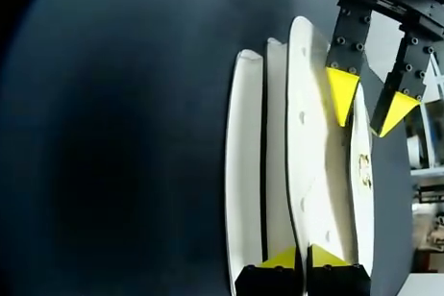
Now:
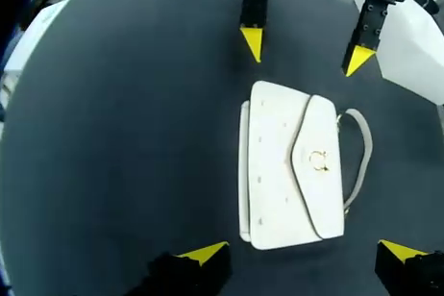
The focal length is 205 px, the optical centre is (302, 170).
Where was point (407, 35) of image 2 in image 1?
hidden
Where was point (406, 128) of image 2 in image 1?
hidden
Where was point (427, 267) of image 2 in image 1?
on the gripper
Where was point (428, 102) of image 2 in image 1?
hidden
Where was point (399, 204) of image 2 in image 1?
[382, 211]
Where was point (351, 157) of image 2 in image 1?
hidden
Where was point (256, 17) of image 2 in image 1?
moved
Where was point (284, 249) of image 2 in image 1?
out of view
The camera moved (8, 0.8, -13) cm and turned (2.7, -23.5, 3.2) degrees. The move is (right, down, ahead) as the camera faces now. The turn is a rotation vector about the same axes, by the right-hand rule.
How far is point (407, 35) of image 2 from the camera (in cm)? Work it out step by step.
In image 1: hidden, so can't triangulate
Depth by eye ≈ 35.3 cm
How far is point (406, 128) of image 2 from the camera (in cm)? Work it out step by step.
In image 1: hidden, so can't triangulate
Depth by eye ≈ 45.2 cm
